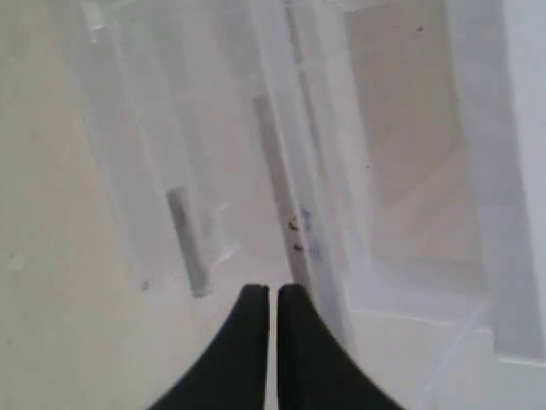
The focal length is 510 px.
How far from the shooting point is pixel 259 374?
8.2cm

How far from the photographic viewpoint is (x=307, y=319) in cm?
10.0

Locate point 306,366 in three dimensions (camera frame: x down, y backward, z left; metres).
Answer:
(0.026, -0.083, -0.005)

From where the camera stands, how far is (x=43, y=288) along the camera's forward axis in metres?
0.284

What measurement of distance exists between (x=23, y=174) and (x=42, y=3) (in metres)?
0.097

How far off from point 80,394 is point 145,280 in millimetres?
73

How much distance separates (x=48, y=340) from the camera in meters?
0.285

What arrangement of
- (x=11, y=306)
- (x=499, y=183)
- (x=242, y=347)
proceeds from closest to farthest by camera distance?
1. (x=242, y=347)
2. (x=499, y=183)
3. (x=11, y=306)

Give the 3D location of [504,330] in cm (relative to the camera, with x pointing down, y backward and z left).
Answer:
(4.4, -18.0, -8.1)

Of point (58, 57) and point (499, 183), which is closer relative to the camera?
point (499, 183)

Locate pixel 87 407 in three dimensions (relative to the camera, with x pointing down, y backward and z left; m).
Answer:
(0.116, -0.301, 0.106)

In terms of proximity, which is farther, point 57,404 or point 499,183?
point 57,404

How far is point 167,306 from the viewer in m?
0.347

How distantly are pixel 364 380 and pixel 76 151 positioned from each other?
264mm

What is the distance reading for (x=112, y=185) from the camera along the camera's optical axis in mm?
316

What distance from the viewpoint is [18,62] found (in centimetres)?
27.6

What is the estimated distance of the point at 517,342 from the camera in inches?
7.07

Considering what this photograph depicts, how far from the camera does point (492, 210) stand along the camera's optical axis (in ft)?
0.562

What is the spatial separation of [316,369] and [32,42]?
0.270 meters

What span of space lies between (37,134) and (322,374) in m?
0.254

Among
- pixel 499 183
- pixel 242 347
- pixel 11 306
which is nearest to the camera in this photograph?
pixel 242 347

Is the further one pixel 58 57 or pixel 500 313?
pixel 58 57

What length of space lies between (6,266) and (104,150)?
0.278 feet
